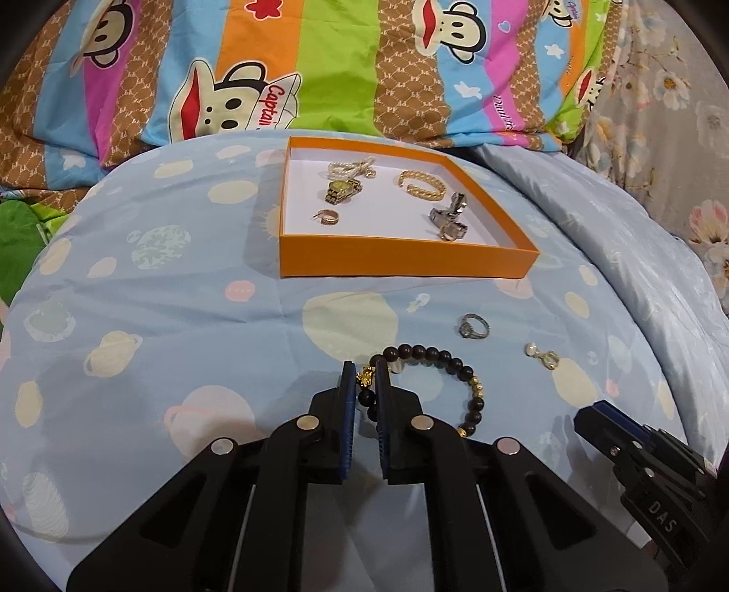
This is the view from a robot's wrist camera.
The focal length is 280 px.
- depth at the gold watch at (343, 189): 242 mm
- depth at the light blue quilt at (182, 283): 155 mm
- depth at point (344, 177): 281 mm
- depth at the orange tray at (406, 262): 183 mm
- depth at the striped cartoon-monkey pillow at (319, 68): 349 mm
